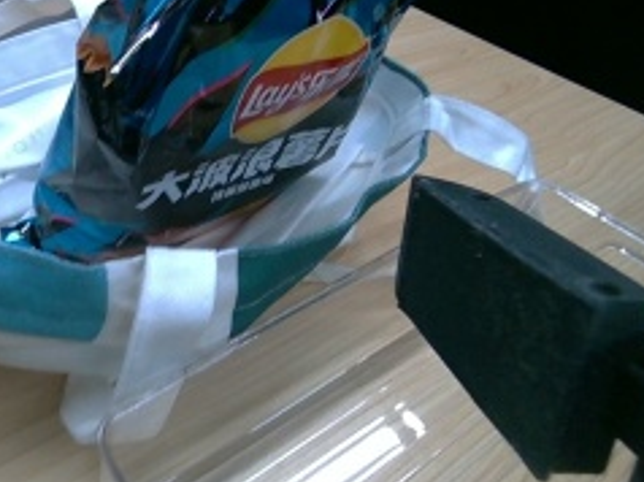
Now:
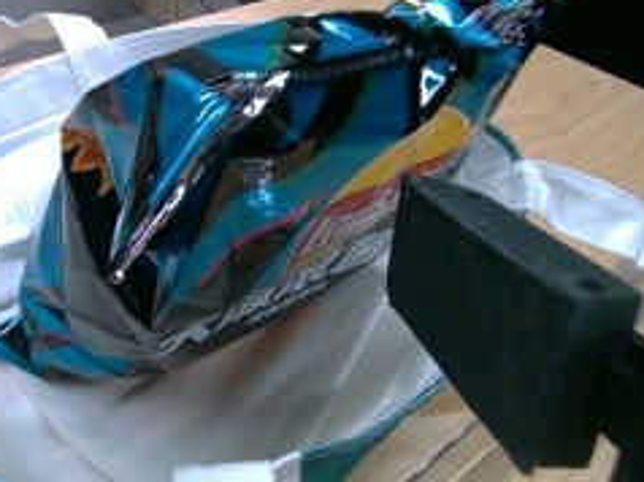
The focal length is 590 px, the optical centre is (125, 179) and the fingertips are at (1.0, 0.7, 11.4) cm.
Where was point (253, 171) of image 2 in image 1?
[204, 34]
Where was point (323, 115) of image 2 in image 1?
[248, 0]
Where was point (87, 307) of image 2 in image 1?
[89, 178]
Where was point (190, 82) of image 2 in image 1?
out of view
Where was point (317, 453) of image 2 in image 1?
[249, 252]
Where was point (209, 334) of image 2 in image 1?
[180, 197]
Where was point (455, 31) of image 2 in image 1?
out of view
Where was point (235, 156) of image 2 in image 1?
[192, 22]
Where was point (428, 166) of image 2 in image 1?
[337, 64]
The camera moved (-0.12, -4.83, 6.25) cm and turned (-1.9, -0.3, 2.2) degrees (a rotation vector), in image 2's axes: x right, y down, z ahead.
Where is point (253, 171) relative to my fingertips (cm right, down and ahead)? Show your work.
In image 1: (204, 34)
Lens distortion: small
With the camera's turn undone = (204, 34) rotated by (1.9, 0.3, -2.2) degrees = (202, 10)
Parallax in y = 10 - 171 = -161 px
Pixels from centre = 10 - 179 = -169 px
Depth = (focal length · move down - pixels from centre · move ahead) / parallax = (590 · (-4.83) - (-169) · 6.25) / (-161) = (-2849.7 - (-1056.25)) / (-161) = -1793.45 / (-161) = 11.1 cm
Right of the camera = (x - centre x) · depth / focal length = (253 - 125) · 11.1 / 590 = 2.4 cm
Down from the camera = (y - centre y) · depth / focal length = (171 - 179) · 11.1 / 590 = -0.2 cm
Offset = (right, down, depth) - fingertips = (2.4, -0.2, 11.1) - (1.0, 0.7, 11.4) = (1.4, -0.9, -0.3) cm
If I closed now, would that point be between the fingertips? yes
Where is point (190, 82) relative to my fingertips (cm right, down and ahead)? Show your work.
In image 1: out of view, so can't triangulate
Estimated depth ≈ 10.9 cm
Right of the camera = (x - centre x) · depth / focal length = (190 - 125) · 10.9 / 590 = 1.2 cm
Down from the camera = (y - centre y) · depth / focal length = (82 - 179) · 10.9 / 590 = -1.8 cm
Offset = (right, down, depth) - fingertips = (1.2, -1.8, 10.9) - (1.0, 0.7, 11.4) = (0.2, -2.5, -0.5) cm
If I closed now, would that point be between the fingertips? no
